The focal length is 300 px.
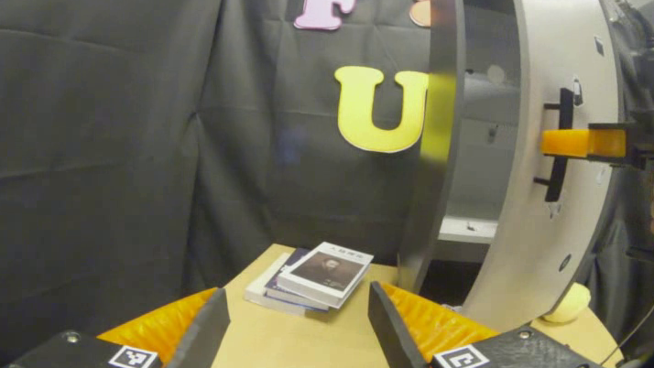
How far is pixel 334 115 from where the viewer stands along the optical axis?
3.145 ft

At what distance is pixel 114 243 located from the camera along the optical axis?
2.324 feet

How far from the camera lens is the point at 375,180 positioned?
969mm

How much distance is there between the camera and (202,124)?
39.25 inches

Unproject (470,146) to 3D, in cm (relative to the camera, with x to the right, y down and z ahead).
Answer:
(39.8, -10.5, 73.3)

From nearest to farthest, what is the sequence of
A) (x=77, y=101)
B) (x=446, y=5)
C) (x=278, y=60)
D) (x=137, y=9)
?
(x=446, y=5), (x=77, y=101), (x=137, y=9), (x=278, y=60)

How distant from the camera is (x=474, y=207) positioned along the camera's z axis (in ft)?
2.34

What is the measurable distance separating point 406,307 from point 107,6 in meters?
1.03

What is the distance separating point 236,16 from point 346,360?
1.31 metres

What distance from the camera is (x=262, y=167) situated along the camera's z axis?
1.03 meters

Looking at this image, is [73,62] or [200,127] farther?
[200,127]

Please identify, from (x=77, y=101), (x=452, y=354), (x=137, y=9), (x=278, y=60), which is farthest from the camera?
(x=278, y=60)

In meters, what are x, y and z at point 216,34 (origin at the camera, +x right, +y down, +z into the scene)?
(-0.424, -0.660, 0.941)

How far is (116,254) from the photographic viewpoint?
714 mm

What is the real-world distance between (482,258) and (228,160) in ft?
3.05

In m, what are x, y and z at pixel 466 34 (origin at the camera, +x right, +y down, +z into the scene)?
(0.415, -0.465, 0.663)

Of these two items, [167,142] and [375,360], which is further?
[167,142]

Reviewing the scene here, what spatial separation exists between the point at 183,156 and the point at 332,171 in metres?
0.53

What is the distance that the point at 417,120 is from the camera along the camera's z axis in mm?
901

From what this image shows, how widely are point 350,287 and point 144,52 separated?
993 mm

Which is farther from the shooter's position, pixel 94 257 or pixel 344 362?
pixel 94 257

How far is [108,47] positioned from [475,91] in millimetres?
1071

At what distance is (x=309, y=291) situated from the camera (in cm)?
64.7
